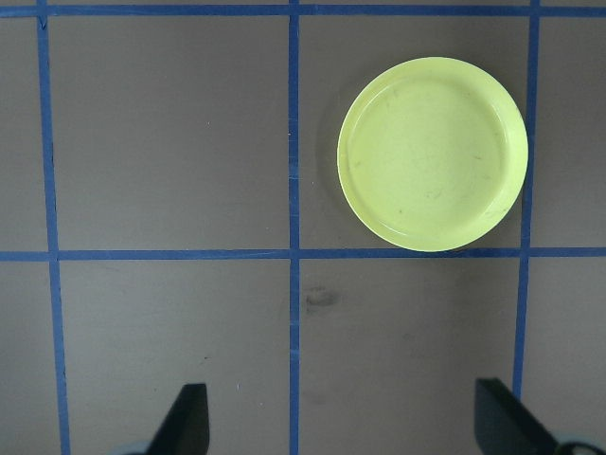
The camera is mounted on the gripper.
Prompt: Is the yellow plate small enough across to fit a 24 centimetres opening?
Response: yes

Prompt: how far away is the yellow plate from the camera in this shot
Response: approximately 43.7 centimetres

